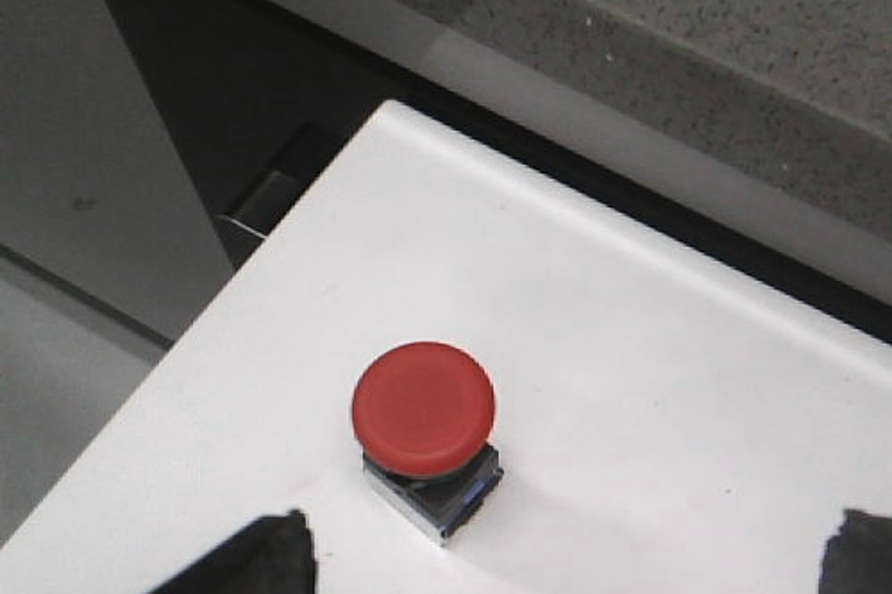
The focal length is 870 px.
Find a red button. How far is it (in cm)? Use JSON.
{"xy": [422, 399], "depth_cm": 23.4}
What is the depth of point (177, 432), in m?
0.298
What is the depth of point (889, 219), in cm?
28.2
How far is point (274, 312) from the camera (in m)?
0.321
